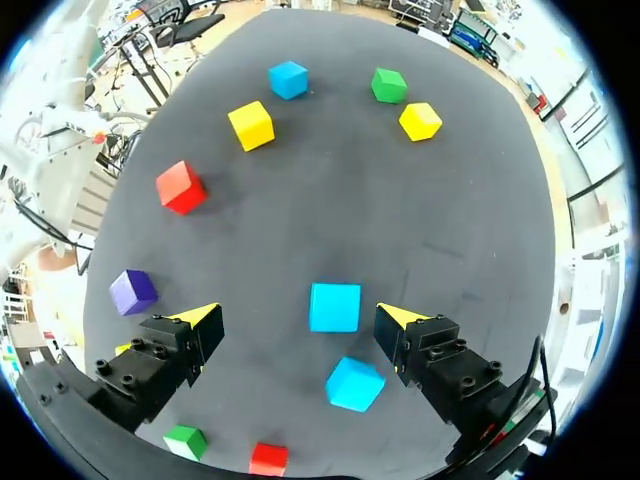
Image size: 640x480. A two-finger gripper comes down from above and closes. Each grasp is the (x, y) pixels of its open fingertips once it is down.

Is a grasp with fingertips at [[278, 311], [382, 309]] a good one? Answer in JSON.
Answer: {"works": true}

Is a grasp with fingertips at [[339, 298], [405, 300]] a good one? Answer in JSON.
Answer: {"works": false, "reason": "finger_hits_object"}

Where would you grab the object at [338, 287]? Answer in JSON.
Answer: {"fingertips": [[295, 303], [367, 303]]}

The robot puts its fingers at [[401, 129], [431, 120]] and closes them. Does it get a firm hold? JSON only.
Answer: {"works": true}

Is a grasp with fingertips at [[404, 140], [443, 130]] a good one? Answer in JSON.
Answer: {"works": true}

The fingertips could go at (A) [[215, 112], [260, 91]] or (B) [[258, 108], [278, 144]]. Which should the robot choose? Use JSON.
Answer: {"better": "B", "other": "misses"}

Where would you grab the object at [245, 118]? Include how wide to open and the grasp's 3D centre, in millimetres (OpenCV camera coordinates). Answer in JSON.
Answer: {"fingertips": [[228, 143], [280, 120]], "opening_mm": 53, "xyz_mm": [-49, -95, 177]}

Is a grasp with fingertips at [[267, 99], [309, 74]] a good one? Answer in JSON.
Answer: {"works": true}

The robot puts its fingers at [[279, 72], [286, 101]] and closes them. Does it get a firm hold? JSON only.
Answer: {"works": true}

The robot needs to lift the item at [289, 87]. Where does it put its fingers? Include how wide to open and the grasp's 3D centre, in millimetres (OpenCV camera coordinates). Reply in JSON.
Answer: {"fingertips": [[266, 97], [309, 74]], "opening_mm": 63, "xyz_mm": [-20, -163, 191]}

